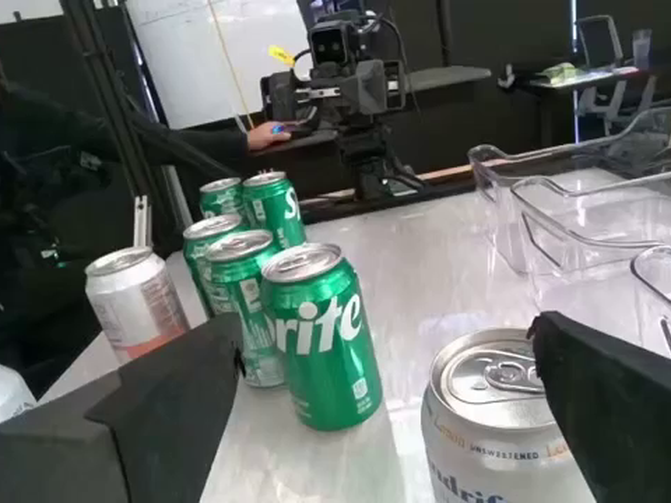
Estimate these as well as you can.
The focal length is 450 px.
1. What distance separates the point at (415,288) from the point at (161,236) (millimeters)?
473 millimeters
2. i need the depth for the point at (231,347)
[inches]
3.9 inches
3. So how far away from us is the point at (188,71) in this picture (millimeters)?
2737 millimeters
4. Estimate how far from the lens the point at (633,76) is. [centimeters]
233.6 centimeters
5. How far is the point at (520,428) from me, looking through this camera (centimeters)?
13.3 centimeters
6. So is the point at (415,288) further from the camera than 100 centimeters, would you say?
no
